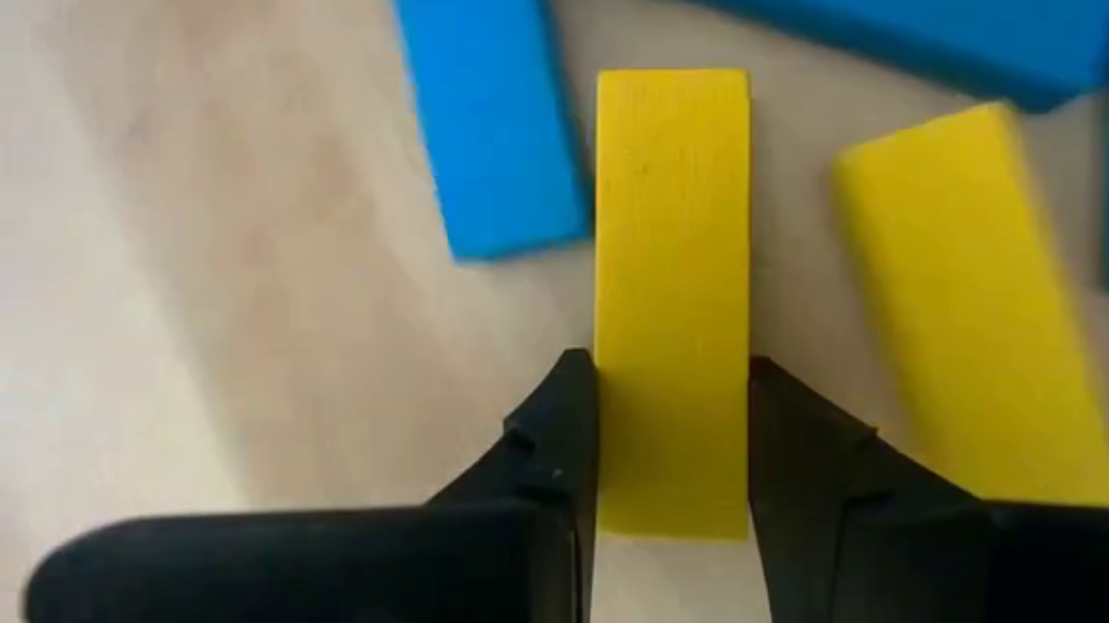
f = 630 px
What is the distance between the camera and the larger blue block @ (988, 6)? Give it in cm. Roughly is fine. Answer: I'd estimate 10 centimeters.
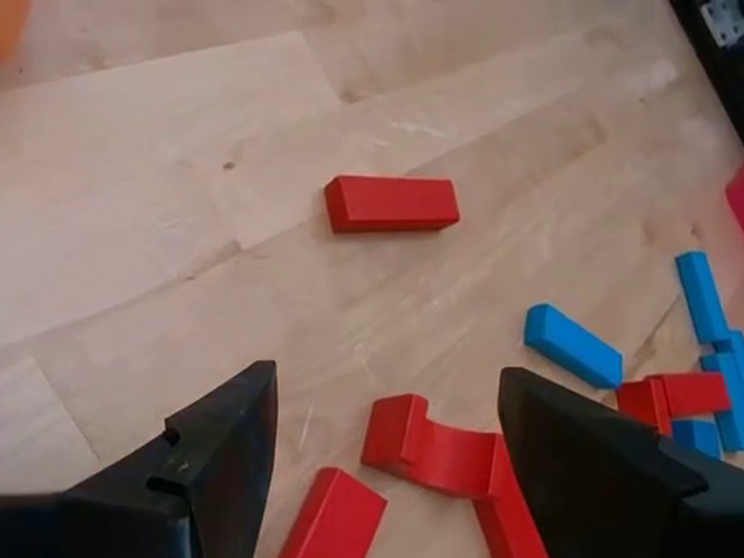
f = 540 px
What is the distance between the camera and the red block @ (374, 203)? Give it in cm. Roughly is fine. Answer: I'd estimate 27 centimeters.
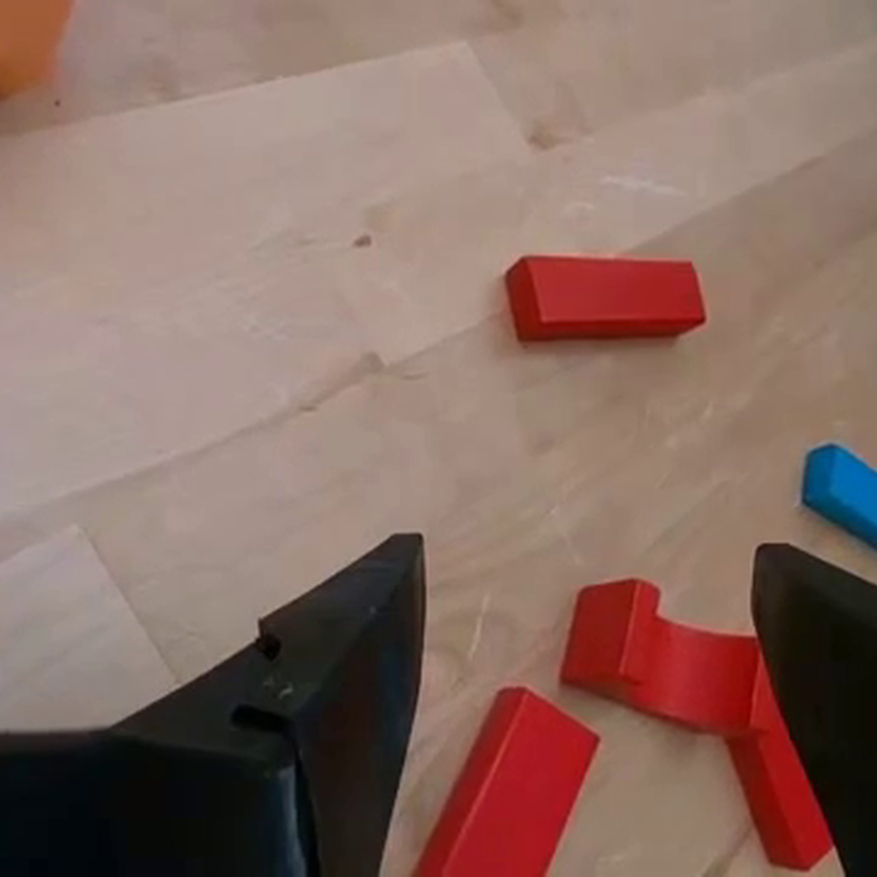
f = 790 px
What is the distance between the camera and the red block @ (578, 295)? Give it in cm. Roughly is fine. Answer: I'd estimate 27 centimeters.
